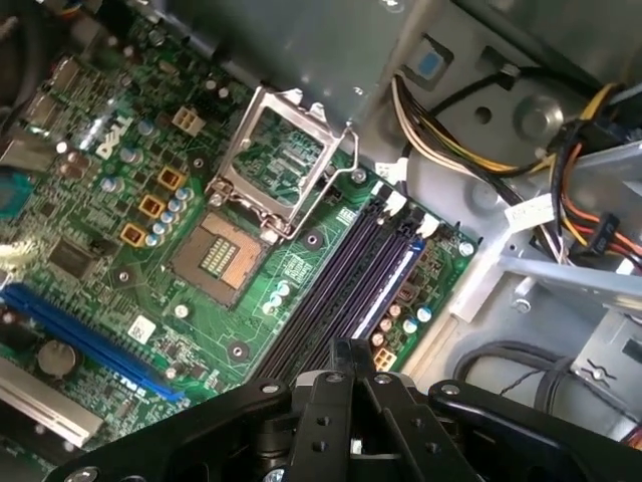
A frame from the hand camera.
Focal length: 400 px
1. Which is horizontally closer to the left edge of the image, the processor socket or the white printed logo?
the white printed logo
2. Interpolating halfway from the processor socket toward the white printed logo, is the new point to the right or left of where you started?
left
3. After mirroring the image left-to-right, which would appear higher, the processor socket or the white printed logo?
the white printed logo
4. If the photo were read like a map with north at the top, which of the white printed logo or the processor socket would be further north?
the white printed logo
